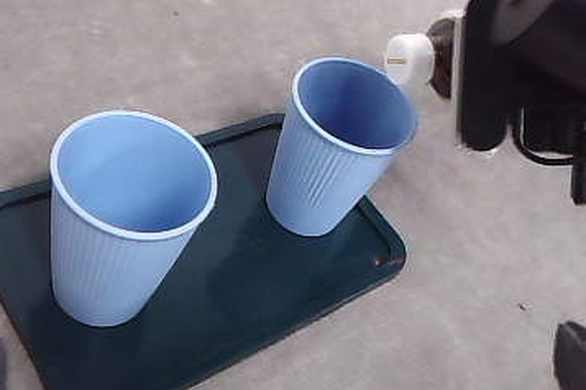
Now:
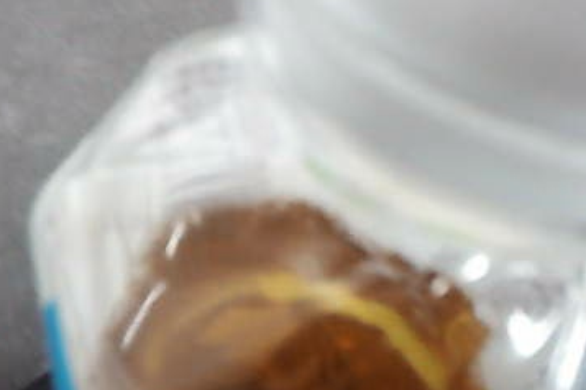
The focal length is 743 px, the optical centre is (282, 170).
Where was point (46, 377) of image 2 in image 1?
on the gripper
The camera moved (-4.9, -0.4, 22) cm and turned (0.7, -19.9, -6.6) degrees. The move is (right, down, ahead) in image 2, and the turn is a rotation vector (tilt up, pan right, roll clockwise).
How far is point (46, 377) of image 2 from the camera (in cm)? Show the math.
Same point in image 1: it moves with the camera, so can't triangulate
Depth ≈ 10.3 cm
